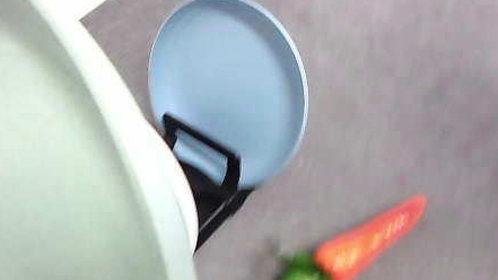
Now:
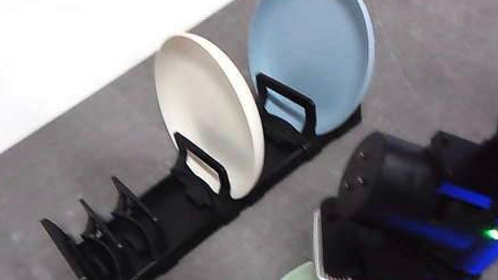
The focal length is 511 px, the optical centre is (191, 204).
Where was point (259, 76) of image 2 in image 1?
[165, 116]
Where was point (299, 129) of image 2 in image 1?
[218, 180]
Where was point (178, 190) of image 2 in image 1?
hidden
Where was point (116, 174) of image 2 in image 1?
out of view
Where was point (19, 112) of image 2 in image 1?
out of view
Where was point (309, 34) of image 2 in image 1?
[226, 71]
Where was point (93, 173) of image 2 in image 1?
out of view
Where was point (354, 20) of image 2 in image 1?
[282, 64]
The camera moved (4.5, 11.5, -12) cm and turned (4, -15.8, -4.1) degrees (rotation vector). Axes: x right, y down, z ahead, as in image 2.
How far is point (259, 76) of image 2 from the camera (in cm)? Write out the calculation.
Same point in image 1: (165, 116)
Lens distortion: small
Corrected for the turn = (165, 116) rotated by (-4, 15.8, 4.1) degrees = (313, 154)
Disparity in y = 154 - 76 = 78 px
Pixels from centre = 154 - 204 = -50 px
Depth = (focal length × move down - pixels from centre × move ahead) / disparity = (511 × 11.5 - (-50) × (-12)) / 78 = (5876.5 - 600) / 78 = 5276.5 / 78 = 67.6 cm
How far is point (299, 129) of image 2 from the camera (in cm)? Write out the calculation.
Same point in image 1: (218, 180)
Lens distortion: small
Corrected for the turn = (218, 180) rotated by (-4, 15.8, 4.1) degrees = (366, 223)
Disparity in y = 223 - 129 = 94 px
Pixels from centre = 223 - 204 = 19 px
Depth = (focal length × move down - pixels from centre × move ahead) / disparity = (511 × 11.5 - 19 × (-12)) / 94 = (5876.5 - (-228)) / 94 = 6104.5 / 94 = 64.9 cm
